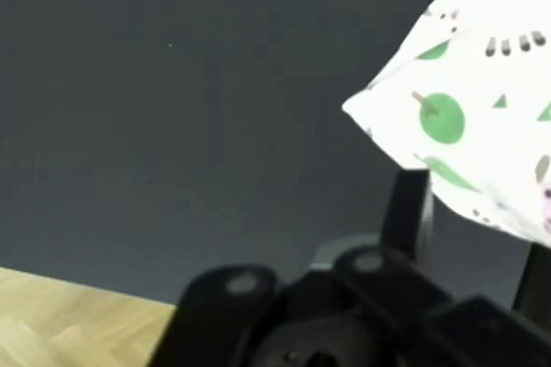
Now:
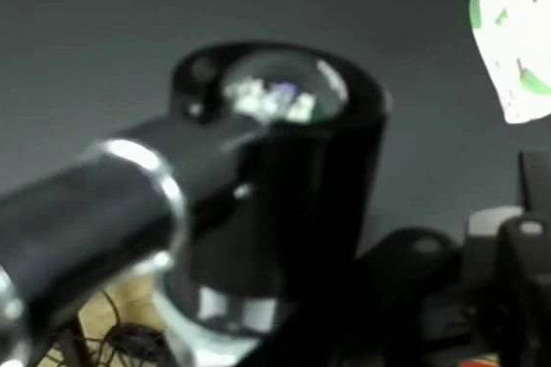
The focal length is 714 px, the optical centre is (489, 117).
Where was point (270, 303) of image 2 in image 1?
moved
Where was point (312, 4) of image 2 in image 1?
hidden
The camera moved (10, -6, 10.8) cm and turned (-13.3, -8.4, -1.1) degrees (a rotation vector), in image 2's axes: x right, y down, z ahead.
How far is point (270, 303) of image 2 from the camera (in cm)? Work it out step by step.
In image 1: it moved, so can't triangulate
Depth ~ 12.3 cm
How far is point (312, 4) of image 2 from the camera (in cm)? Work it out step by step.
In image 1: hidden, so can't triangulate
Depth ~ 31.4 cm
